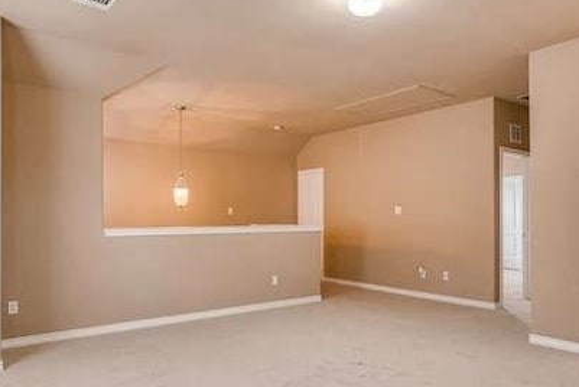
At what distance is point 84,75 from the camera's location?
14.9 feet

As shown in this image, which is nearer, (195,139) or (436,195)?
(436,195)

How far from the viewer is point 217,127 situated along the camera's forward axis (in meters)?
7.34

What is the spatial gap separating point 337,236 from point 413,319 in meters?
2.99

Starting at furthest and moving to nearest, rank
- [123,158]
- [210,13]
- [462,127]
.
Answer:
[123,158]
[462,127]
[210,13]

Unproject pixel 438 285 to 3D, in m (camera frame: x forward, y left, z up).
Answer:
(6.34, -2.03, -1.26)

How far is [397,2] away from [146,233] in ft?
11.1

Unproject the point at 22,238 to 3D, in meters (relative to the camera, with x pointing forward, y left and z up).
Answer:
(4.47, 2.52, -0.44)

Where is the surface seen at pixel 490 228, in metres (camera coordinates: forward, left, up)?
(5.81, -2.50, -0.45)

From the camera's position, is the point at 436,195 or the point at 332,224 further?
the point at 332,224

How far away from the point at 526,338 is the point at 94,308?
13.9 ft

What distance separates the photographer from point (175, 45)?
13.6ft

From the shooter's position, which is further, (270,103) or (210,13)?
(270,103)

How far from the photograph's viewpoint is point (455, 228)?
6.20 m

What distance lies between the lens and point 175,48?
166 inches

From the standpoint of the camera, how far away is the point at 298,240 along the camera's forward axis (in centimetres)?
628

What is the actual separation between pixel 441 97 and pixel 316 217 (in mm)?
3353

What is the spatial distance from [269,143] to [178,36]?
441 centimetres

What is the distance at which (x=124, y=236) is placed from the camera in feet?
16.3

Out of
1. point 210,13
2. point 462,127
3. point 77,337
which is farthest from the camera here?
point 462,127

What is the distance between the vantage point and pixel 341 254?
312 inches

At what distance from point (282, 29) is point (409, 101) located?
2.75 metres

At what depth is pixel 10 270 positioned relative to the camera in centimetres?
439
